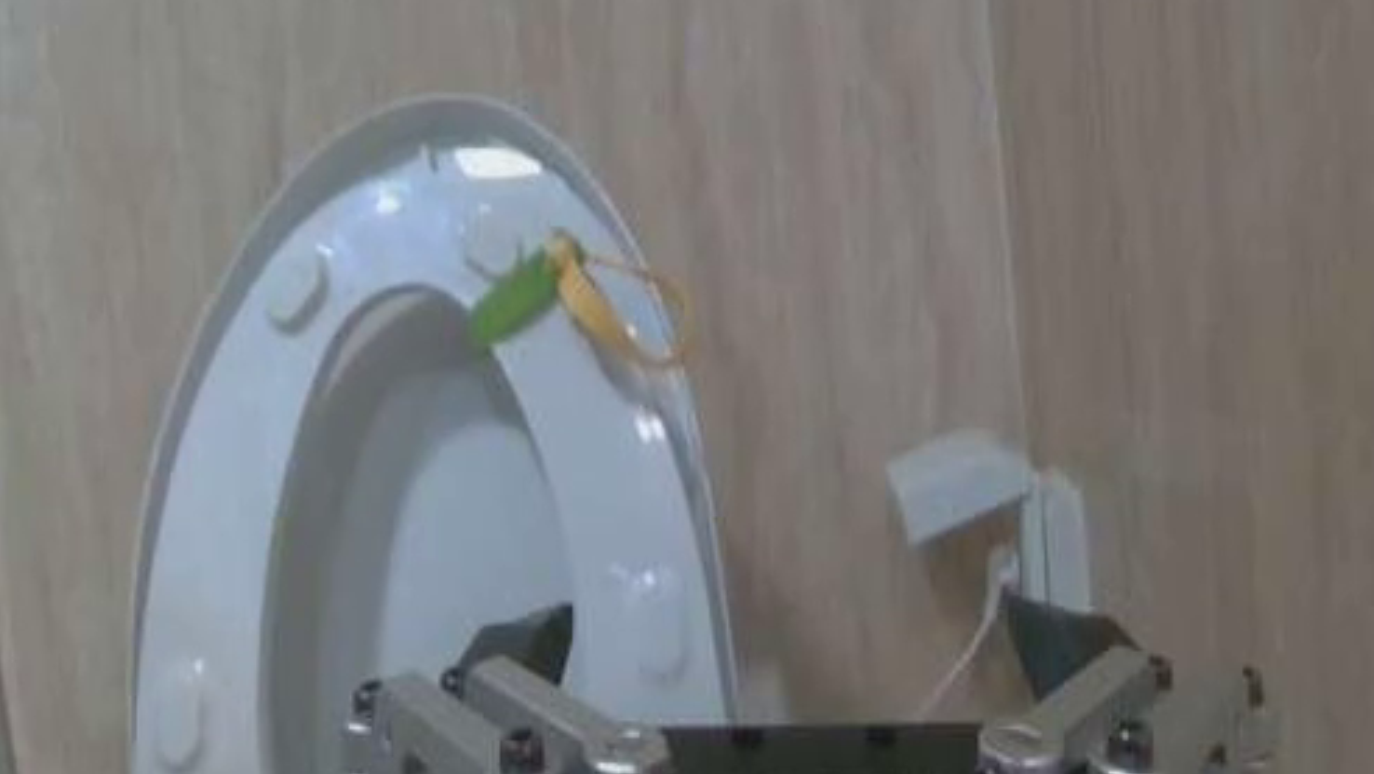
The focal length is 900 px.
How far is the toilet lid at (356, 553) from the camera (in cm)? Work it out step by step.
Real size ~ 36.7 cm
Edges: (141, 553), (716, 553)
Size in pixels = 716 - 141 = 575 px
Depth = focal length * real size / size in pixels = 900 * 36.7 / 575 = 57.4 cm
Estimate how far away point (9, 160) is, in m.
0.884
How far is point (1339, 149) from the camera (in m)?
0.399
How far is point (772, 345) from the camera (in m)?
0.913
